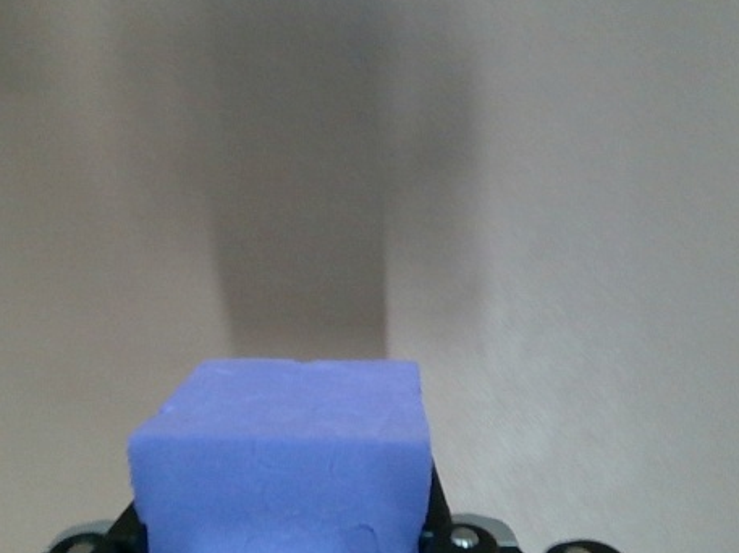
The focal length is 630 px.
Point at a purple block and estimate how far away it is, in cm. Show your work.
Pixel: (282, 472)
Edges: (135, 497), (427, 497)
Apparent size = 427 − 135 = 292 px
Actual size ≈ 5.7 cm
Distance from the camera = focal length × actual size / apparent size = 630 × 5.7 / 292 = 12.3 cm
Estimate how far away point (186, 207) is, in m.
0.254
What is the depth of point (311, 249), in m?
0.249
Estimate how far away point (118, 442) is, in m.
0.265
